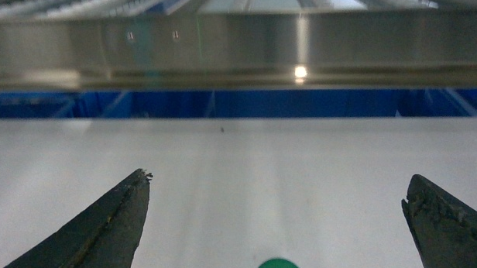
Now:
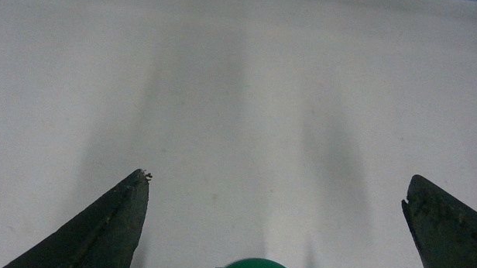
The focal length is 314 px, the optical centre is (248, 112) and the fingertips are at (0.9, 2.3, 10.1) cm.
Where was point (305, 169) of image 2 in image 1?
[302, 216]
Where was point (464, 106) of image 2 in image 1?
[398, 170]
